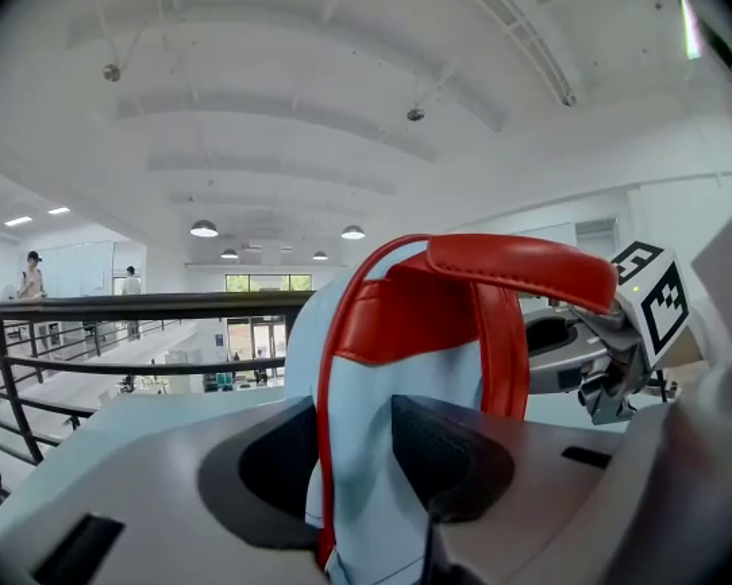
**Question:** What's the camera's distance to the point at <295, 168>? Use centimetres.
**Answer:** 410.1 centimetres

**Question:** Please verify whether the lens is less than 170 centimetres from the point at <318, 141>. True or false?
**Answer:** false

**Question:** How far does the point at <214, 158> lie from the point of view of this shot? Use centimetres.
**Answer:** 323.3 centimetres

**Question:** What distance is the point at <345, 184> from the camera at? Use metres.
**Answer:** 4.883 metres

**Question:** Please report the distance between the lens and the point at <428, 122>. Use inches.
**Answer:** 113.5 inches

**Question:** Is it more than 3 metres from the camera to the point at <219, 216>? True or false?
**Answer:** true

